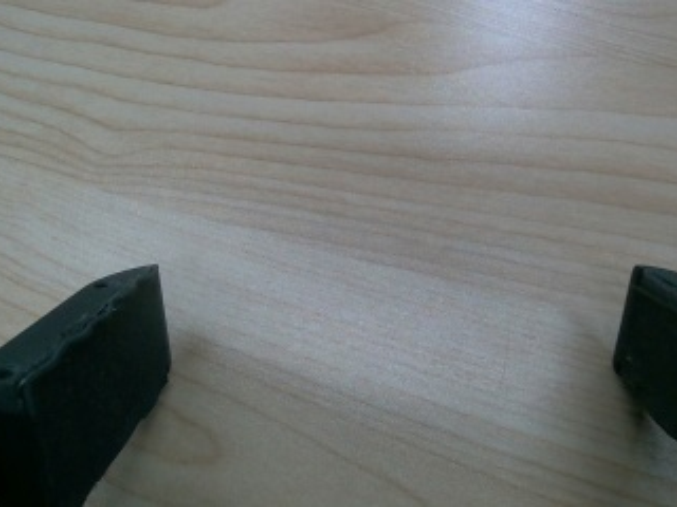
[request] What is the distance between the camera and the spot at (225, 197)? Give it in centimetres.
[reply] Around 11.6cm.
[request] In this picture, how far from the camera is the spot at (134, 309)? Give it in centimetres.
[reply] Around 7.5cm.
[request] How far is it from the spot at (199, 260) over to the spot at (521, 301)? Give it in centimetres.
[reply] Around 7.4cm.
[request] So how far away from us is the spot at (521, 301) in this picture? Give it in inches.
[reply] Around 4.0in.
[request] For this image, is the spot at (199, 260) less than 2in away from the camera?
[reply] No.
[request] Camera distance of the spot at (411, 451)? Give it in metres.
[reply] Around 0.089m.
